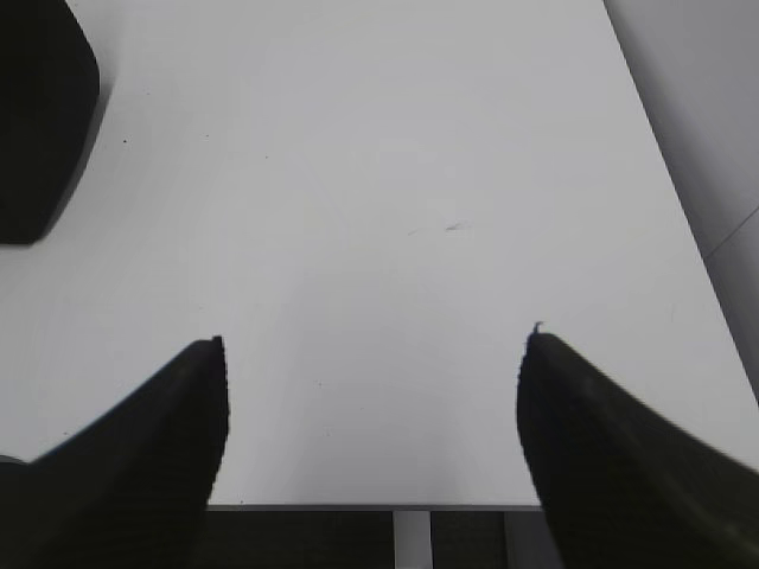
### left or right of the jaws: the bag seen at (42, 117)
left

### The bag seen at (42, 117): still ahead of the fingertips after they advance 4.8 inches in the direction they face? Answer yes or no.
Yes.

